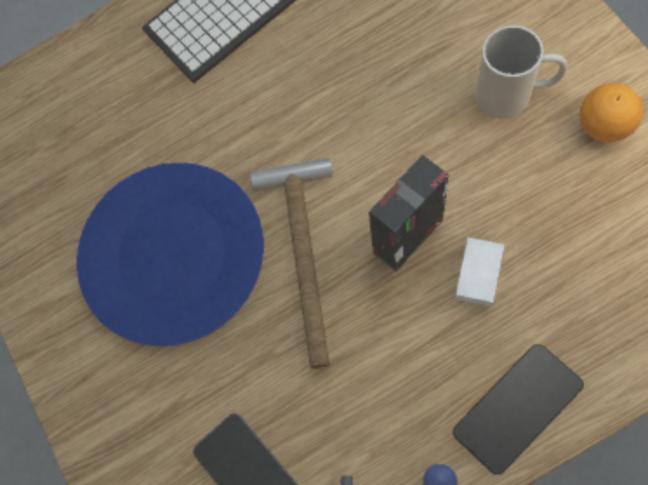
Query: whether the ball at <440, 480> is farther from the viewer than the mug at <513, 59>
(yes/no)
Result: no
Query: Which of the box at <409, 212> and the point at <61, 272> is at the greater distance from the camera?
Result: the point at <61, 272>
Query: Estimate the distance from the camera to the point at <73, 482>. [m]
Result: roughly 0.988 m
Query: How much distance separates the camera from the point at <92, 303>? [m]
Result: roughly 1.050 m
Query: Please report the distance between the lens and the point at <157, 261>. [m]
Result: roughly 1.073 m
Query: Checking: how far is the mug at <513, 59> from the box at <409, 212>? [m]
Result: roughly 0.318 m
